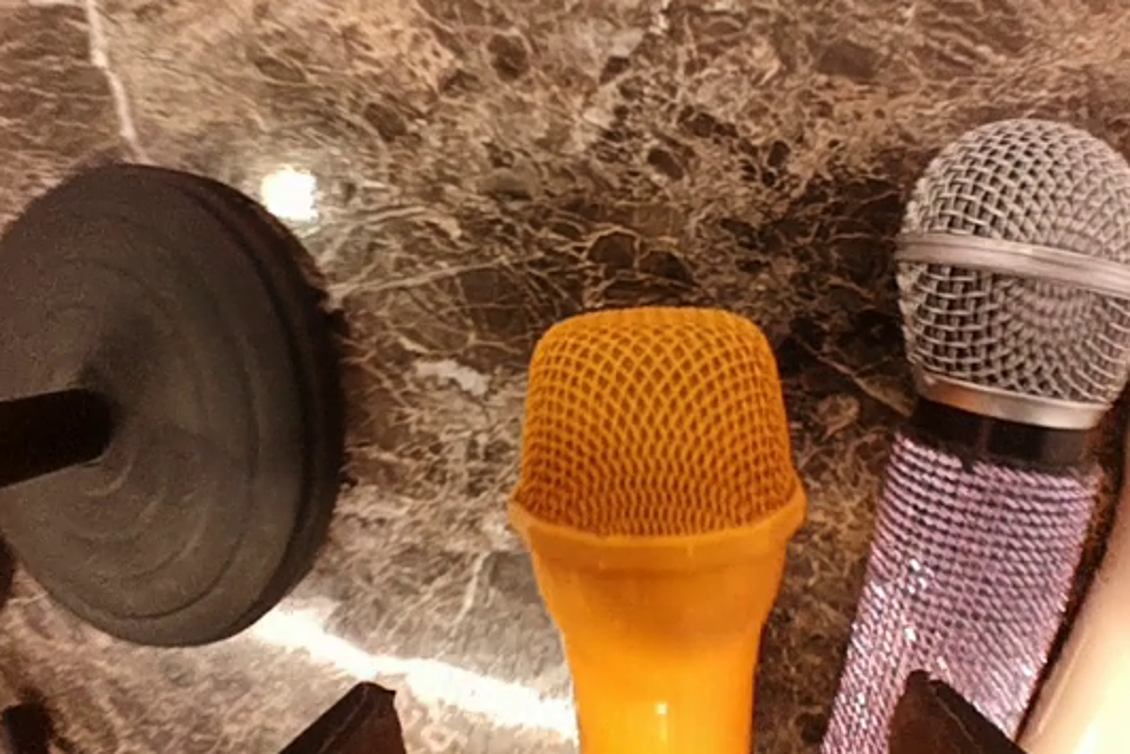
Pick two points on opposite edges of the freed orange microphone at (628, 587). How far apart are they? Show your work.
Real size ≈ 3.9 cm
Edge pixels: (540, 587), (778, 587)
Apparent size = 778 - 540 = 238 px
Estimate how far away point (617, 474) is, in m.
0.107
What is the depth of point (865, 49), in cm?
14.0
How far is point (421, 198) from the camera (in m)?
0.143
